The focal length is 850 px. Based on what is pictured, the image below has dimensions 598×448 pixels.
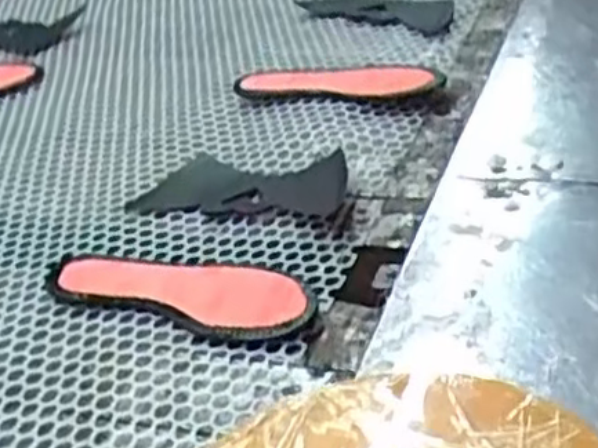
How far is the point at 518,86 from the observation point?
0.791 metres

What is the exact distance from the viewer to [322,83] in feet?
3.021

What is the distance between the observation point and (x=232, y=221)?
0.760 meters

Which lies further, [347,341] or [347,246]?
[347,246]

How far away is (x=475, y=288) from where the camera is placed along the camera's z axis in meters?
0.586

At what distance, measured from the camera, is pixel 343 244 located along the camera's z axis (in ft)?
2.309

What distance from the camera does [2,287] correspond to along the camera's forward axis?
0.758m

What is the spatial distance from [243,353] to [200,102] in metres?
0.408

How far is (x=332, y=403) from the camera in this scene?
1.458 ft

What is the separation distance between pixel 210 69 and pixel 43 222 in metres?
0.292

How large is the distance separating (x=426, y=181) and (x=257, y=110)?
239 millimetres

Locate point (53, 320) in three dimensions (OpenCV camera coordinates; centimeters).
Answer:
(-18.4, 7.4, 70.1)

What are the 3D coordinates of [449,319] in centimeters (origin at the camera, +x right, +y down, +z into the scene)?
(10.1, 6.4, 56.4)

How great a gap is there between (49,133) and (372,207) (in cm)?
40.8

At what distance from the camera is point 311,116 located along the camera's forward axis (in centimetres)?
86.8

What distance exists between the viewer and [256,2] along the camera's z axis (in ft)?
3.869

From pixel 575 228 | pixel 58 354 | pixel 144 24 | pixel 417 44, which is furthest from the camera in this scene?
pixel 144 24

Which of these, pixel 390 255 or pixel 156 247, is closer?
pixel 390 255

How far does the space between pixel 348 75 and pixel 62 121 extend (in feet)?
1.030

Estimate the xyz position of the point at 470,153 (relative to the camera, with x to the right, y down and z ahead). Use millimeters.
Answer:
(146, -60, 713)

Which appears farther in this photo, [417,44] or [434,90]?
[417,44]

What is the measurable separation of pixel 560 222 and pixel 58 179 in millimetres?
503

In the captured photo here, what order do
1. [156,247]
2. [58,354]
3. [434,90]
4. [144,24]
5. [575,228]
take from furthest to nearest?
[144,24] → [434,90] → [156,247] → [58,354] → [575,228]
